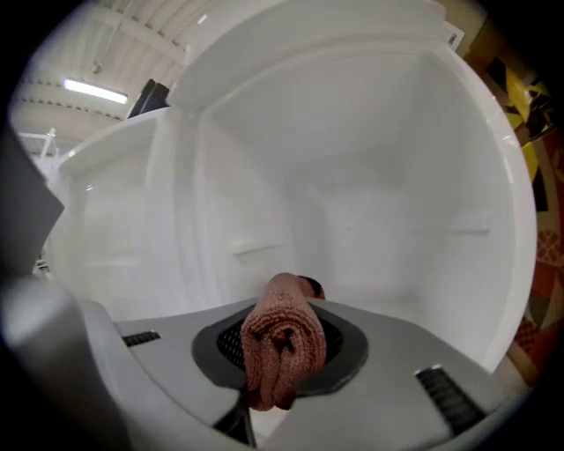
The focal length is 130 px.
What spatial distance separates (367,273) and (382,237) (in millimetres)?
64

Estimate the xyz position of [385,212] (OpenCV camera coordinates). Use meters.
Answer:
(0.163, -0.020, 0.181)

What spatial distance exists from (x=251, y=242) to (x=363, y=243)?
0.574ft

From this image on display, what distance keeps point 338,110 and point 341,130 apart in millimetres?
37

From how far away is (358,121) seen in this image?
0.447ft

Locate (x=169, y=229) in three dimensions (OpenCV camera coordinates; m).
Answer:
(-0.098, 0.004, 0.094)

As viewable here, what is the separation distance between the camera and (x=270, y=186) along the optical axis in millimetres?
203

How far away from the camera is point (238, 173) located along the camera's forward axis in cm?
14.5

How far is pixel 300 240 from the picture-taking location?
0.237 m

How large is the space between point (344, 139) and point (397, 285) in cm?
24.7

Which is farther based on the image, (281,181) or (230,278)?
(281,181)

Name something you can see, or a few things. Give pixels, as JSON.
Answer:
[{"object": "rolled cloth", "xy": [279, 349]}]

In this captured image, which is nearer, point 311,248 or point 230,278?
point 230,278

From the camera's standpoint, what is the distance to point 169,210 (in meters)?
0.095

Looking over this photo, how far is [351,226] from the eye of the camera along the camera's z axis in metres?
0.207

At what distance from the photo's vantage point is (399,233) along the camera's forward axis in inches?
6.64

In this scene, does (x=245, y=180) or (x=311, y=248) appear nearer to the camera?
(x=245, y=180)

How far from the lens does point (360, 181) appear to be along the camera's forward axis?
0.198 meters
